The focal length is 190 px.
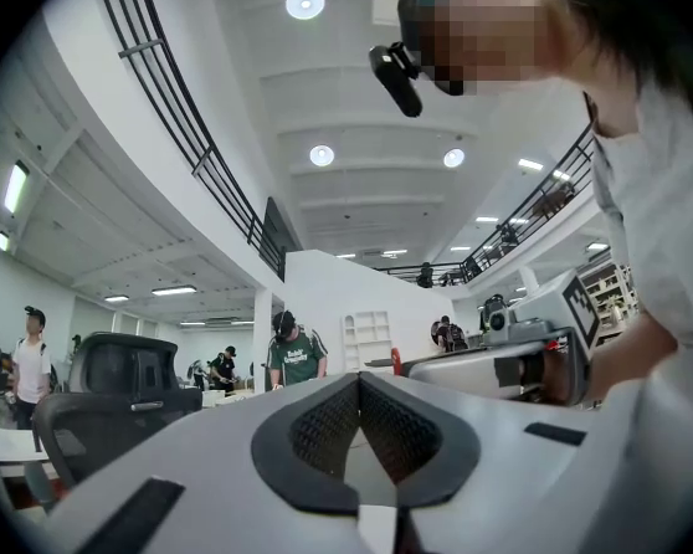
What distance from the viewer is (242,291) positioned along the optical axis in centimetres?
383.1

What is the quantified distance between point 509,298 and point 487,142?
191.41 inches

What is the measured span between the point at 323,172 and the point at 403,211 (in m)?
2.93

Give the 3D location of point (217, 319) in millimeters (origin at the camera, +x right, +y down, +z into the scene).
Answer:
(-3693, 1183, 4735)

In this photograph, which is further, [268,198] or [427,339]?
[268,198]

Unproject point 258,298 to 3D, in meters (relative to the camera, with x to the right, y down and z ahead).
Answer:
(-1.599, 0.384, 3.246)

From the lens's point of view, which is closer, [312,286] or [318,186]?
[312,286]

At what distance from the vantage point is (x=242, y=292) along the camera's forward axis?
3.83 meters

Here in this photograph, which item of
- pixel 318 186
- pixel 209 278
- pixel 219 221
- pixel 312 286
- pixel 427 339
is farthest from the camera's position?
pixel 318 186

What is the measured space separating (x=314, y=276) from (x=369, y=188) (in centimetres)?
319.8

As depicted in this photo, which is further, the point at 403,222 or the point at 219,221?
the point at 403,222

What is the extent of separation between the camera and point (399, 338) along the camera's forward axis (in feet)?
12.02

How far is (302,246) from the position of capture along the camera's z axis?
653.4 centimetres

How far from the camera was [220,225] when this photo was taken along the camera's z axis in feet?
6.90

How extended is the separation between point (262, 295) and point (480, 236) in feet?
24.56

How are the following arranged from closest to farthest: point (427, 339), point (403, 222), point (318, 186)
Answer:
1. point (427, 339)
2. point (318, 186)
3. point (403, 222)

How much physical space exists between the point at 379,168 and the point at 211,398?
6164 millimetres

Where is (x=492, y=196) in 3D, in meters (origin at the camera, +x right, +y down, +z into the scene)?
(4.420, -2.535, 4.582)

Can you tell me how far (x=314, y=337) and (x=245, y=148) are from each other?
12.212ft

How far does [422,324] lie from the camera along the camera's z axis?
3.80 m

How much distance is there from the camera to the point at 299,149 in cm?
425.5

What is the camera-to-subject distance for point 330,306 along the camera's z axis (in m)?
4.01

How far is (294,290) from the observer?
4.20 meters
